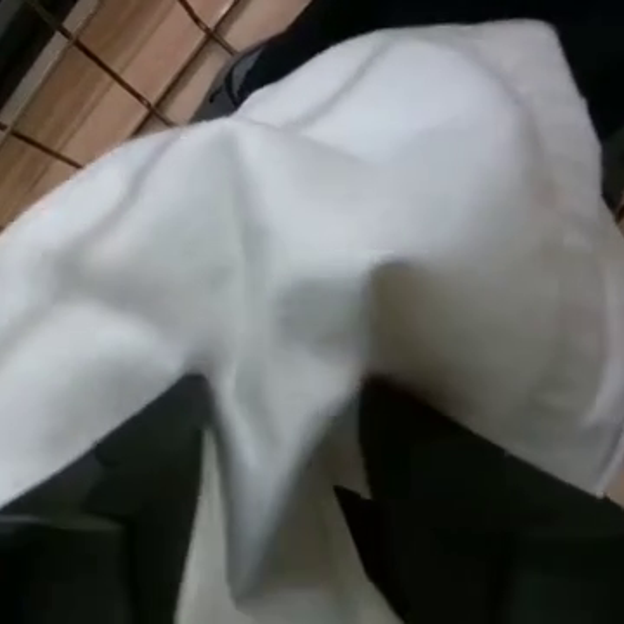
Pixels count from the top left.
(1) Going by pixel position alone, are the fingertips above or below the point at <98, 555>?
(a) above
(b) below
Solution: (a)
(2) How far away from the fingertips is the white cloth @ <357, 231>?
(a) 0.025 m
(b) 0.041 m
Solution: (b)
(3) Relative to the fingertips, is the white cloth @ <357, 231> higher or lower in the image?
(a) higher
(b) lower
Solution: (a)
